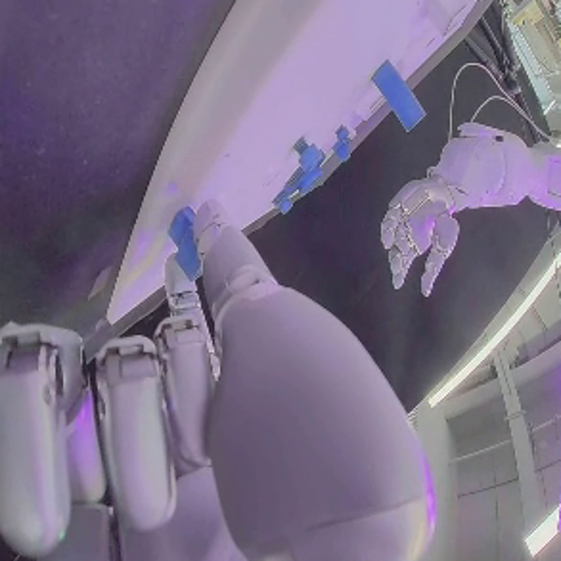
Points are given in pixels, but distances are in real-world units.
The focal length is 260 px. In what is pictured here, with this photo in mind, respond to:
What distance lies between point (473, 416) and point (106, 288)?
3.383 metres

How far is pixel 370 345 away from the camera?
1.254 metres

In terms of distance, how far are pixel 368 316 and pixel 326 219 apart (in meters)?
0.431

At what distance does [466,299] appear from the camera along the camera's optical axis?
1.165 meters

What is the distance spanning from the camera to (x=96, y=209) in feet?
0.249

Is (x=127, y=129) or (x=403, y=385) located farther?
(x=403, y=385)

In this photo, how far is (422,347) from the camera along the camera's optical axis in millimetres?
1239

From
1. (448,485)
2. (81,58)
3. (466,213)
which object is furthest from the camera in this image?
(448,485)

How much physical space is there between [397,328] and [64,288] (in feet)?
4.396

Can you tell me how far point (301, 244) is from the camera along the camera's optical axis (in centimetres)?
116.1

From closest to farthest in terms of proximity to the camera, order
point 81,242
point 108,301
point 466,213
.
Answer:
point 81,242 → point 108,301 → point 466,213

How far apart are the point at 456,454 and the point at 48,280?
133.18 inches

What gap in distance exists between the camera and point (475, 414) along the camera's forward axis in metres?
2.296

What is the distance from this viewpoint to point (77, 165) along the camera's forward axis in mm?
56

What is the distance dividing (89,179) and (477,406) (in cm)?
341.1

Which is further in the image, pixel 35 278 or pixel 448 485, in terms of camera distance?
pixel 448 485

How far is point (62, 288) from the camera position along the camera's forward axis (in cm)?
8.7

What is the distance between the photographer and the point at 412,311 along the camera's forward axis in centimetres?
120.0

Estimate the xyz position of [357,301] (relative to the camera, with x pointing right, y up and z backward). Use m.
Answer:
(0.367, -0.076, -1.208)

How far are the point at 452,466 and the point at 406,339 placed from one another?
82.46 inches

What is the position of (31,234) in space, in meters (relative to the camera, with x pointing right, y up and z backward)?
(-0.074, 0.013, -0.055)

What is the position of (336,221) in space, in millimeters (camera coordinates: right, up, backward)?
(247, 211, -1128)
